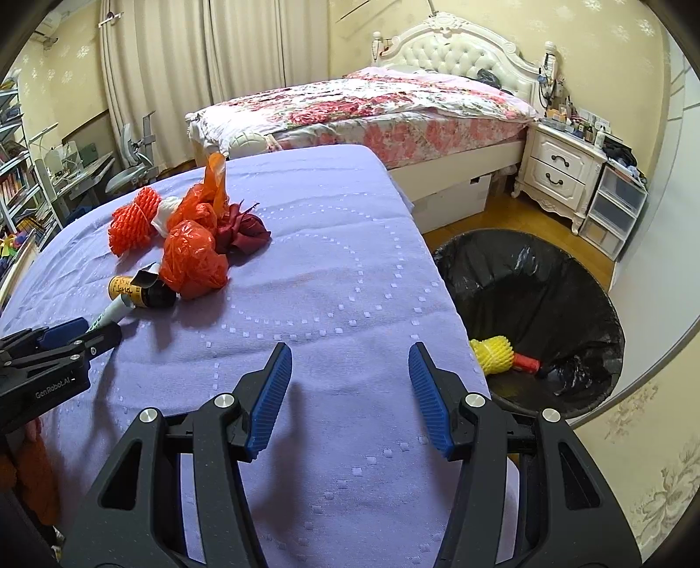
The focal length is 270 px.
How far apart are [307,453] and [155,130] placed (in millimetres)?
2986

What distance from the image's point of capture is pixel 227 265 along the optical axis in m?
0.175

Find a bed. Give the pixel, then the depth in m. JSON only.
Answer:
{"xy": [372, 109], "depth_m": 0.684}

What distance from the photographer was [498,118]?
0.971 metres

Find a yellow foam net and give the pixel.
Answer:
(491, 353)

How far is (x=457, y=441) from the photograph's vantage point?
0.201 feet

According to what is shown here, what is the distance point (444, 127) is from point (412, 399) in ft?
3.316

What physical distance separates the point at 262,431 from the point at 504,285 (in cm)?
34.9

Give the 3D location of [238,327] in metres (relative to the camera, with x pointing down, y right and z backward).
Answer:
(0.028, -0.068, -0.152)

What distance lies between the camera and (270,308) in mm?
161

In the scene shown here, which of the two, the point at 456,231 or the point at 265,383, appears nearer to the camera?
the point at 265,383

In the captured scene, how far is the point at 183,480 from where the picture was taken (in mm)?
85

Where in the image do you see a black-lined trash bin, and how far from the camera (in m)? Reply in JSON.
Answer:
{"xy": [502, 271], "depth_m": 0.324}

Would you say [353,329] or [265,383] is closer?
[265,383]

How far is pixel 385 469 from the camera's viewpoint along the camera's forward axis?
0.095 m

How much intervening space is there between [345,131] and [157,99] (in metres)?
2.471

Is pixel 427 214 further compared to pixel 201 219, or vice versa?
pixel 427 214

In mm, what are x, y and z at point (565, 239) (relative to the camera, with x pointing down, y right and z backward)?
(-250, 1260, -1200)

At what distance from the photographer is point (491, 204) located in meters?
1.438

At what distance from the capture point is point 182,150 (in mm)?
2149
